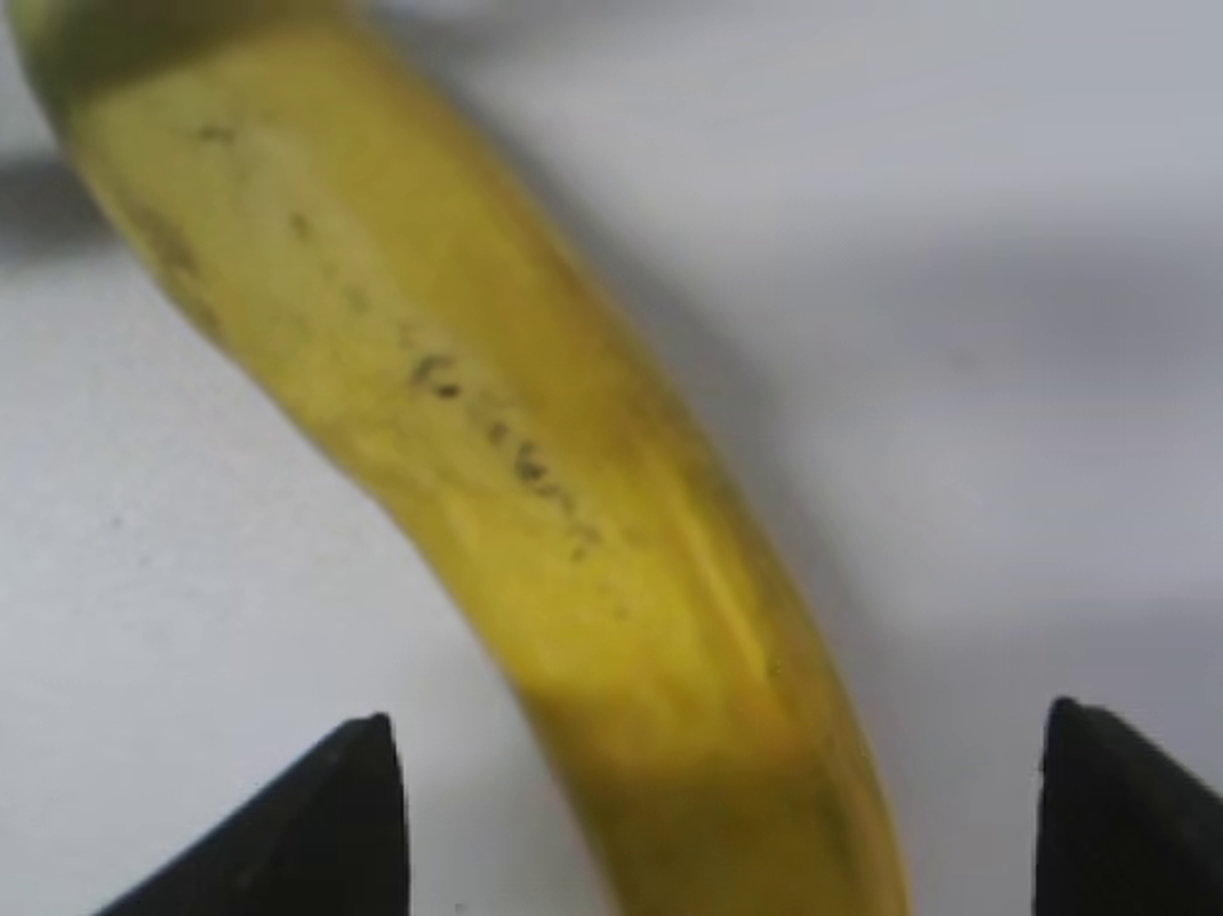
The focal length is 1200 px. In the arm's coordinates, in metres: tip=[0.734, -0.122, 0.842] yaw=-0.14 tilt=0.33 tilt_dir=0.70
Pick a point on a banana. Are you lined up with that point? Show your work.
Banana: pixel (611, 589)
Spot straight below the gripper: (712, 777)
Offset right in the picture ≈ -0.010 m
Offset up in the picture ≈ 0.020 m
Picture right, in the arm's axes = (cos(yaw), sin(yaw)) = (cos(-0.14), sin(-0.14)) = (0.990, -0.140)
Picture up, in the arm's axes = (-sin(yaw), cos(yaw)) = (0.140, 0.990)
Move = offset right × picture right + offset up × picture up = -0.010 × (0.990, -0.140) + 0.020 × (0.140, 0.990) = (-0.007, 0.021) m
Goal = tip + move = (0.734, -0.122) + (-0.007, 0.021) = (0.727, -0.101) m
Length of the move = √((-0.007)² + 0.021²) = 0.022 m
Lined up (within 0.02 m)? 0.022 ≥ 0.02, so no
